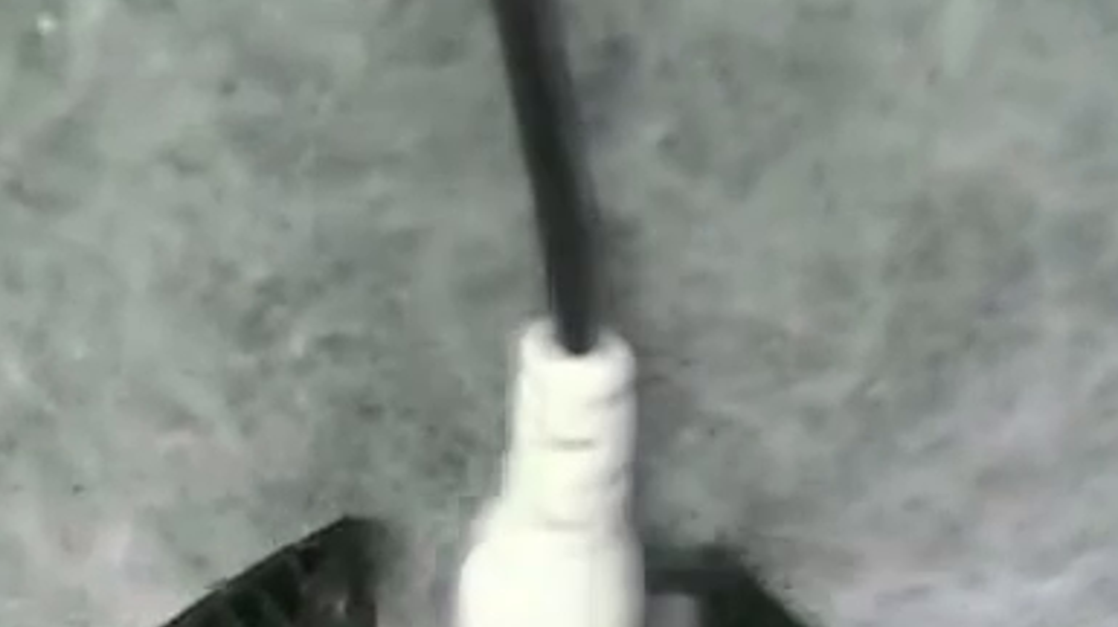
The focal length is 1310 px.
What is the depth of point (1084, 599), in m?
0.126
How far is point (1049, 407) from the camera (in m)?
0.113
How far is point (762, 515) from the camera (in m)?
0.119
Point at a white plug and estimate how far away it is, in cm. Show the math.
Location: (553, 596)
Opposite edges: (457, 606), (643, 606)
Span in pixels = 643 - 457 = 186 px
Real span ≈ 1.7 cm
Distance = focal length * real span / span in pixels = 1310 * 1.7 / 186 = 12.0 cm
